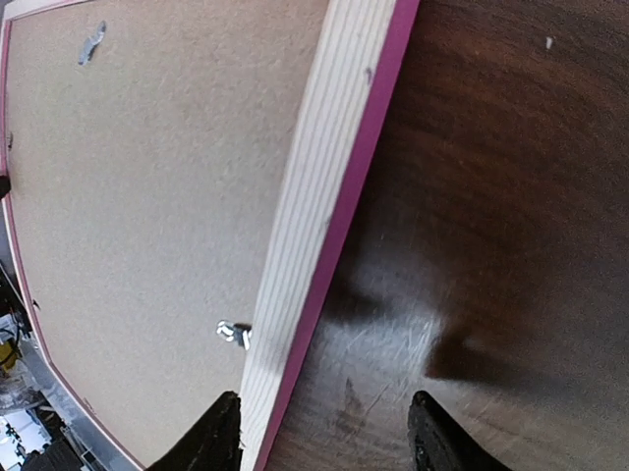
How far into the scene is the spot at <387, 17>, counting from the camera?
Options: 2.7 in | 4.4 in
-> 2.7 in
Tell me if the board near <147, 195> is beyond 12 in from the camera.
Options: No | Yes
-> No
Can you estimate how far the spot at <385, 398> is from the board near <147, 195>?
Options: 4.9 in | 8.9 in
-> 4.9 in
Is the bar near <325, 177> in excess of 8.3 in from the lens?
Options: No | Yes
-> No
